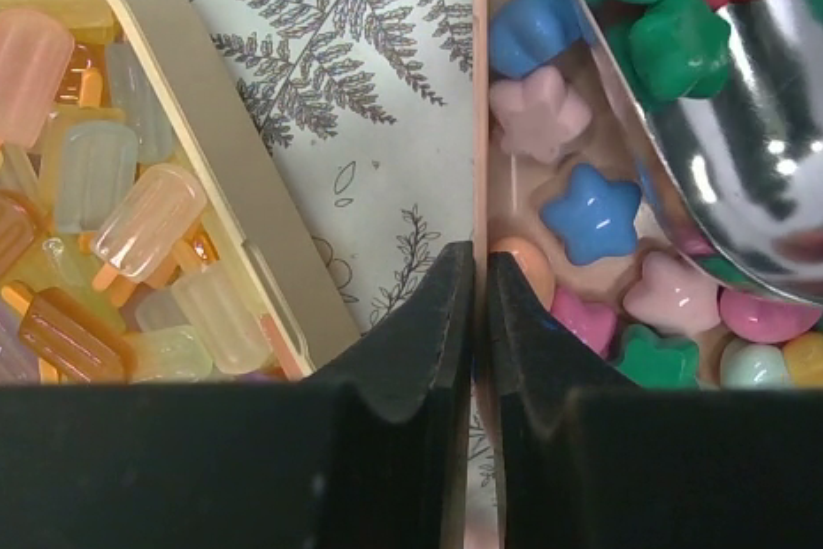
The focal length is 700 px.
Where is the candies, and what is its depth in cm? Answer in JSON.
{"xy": [678, 43], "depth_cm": 13.5}
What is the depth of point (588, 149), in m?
0.15
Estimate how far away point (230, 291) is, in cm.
15.9
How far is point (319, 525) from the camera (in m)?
0.04
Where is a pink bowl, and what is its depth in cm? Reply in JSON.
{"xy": [482, 16], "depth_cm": 13.2}
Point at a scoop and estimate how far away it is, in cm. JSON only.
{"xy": [784, 140], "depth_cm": 13.9}
